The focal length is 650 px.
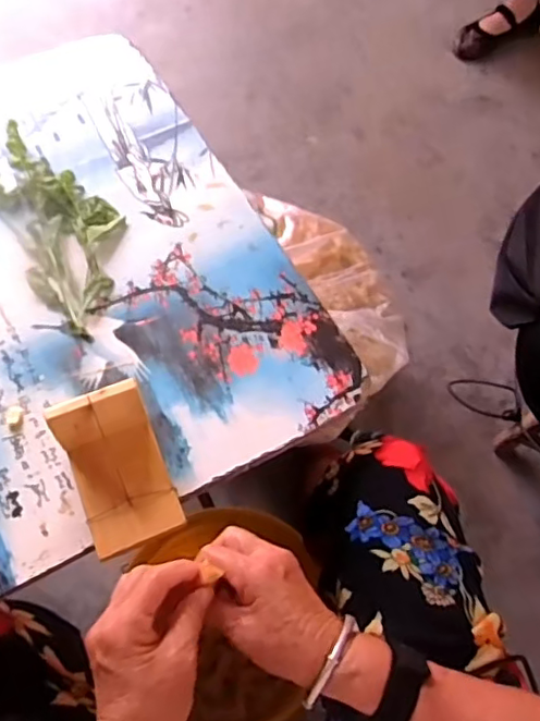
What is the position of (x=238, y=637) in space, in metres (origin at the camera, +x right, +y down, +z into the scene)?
(-0.022, 0.193, 0.445)

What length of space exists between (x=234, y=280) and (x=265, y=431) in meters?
0.168

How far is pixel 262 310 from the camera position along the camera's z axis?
638 millimetres

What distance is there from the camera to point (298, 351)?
2.020 ft

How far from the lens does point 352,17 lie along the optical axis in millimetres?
1726

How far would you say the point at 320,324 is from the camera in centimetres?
63.1

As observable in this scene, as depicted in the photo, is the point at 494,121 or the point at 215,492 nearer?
the point at 215,492

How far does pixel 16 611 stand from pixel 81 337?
0.266 m

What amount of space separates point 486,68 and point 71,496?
145.3cm

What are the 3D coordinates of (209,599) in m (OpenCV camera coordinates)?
(-0.043, 0.169, 0.454)

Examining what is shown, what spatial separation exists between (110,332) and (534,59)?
4.568 ft

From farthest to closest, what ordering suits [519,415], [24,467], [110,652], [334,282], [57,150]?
[519,415]
[334,282]
[57,150]
[24,467]
[110,652]

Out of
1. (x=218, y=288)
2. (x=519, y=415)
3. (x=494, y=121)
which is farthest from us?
(x=494, y=121)

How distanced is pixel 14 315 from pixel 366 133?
1013 millimetres

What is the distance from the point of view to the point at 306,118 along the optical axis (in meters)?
1.468

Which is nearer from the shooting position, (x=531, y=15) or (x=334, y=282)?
(x=334, y=282)

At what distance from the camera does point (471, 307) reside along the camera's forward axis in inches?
48.18

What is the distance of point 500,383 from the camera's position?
114.3 centimetres

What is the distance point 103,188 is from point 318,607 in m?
0.489

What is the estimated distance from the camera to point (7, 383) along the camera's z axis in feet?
1.939

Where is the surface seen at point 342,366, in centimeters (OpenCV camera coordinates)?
(6.8, 0.6, 60.7)

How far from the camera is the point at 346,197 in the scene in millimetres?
1340

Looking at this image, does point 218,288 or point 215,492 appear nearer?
point 218,288
